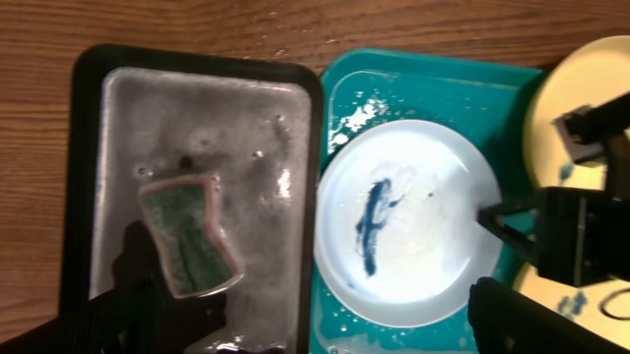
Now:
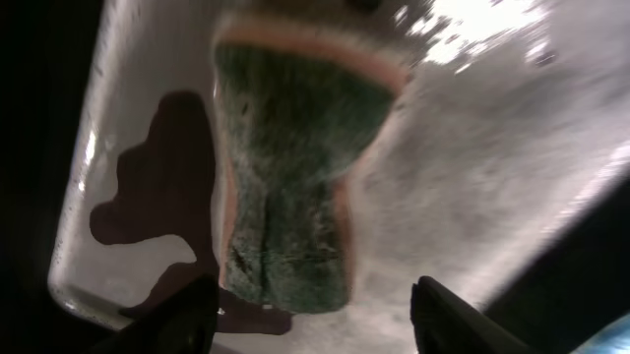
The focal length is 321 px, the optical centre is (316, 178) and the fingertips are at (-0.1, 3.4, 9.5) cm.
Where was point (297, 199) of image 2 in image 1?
[187, 236]
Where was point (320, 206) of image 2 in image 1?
[201, 238]
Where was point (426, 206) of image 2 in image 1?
[249, 222]
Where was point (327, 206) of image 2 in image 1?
[204, 237]
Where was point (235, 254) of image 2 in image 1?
[176, 276]
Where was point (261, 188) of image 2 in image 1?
[174, 240]
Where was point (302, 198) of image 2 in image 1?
[191, 236]
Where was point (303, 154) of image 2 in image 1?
[181, 218]
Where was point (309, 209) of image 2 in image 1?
[196, 240]
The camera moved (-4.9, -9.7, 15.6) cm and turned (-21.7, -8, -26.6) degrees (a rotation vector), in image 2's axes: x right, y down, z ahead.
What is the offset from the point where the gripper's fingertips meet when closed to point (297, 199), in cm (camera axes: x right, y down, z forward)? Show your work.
In image 1: (187, 236)
Lens distortion: small
With the camera's turn undone = (187, 236) rotated by (21.7, 8, 26.6) degrees = (248, 64)
Shift in y = 64 - 199 = -135 px
Pixels from centre = 64 - 178 = -114 px
Depth = (focal length · move down - pixels from centre · move ahead) / shift = (321 · (-9.7) - (-114) · 15.6) / (-135) = (-3113.7 - (-1778.4)) / (-135) = -1335.3 / (-135) = 9.9 cm
Right of the camera = (x - centre x) · depth / focal length = (297 - 316) · 9.9 / 321 = -0.6 cm
Down from the camera = (y - centre y) · depth / focal length = (199 - 178) · 9.9 / 321 = 0.6 cm
From the fingertips = (right, down, depth) - fingertips = (-0.6, 0.6, 9.9) - (-0.1, 3.4, 9.5) = (-0.5, -2.8, 0.4) cm
Would the fingertips close on that exact spot? no
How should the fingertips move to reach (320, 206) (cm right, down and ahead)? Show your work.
In image 1: (201, 238)
Lens distortion: small
With the camera's turn undone = (201, 238) rotated by (21.7, 8, 26.6) degrees = (259, 72)
Shift in y = 72 - 206 = -134 px
Pixels from centre = 72 - 178 = -106 px
Depth = (focal length · move down - pixels from centre · move ahead) / shift = (321 · (-9.7) - (-106) · 15.6) / (-134) = (-3113.7 - (-1653.6)) / (-134) = -1460.1 / (-134) = 10.9 cm
Right of the camera = (x - centre x) · depth / focal length = (320 - 316) · 10.9 / 321 = 0.1 cm
Down from the camera = (y - centre y) · depth / focal length = (206 - 178) · 10.9 / 321 = 1.0 cm
From the fingertips = (right, down, depth) - fingertips = (0.1, 1.0, 10.9) - (-0.1, 3.4, 9.5) = (0.2, -2.4, 1.4) cm
Would the fingertips close on that exact spot? no
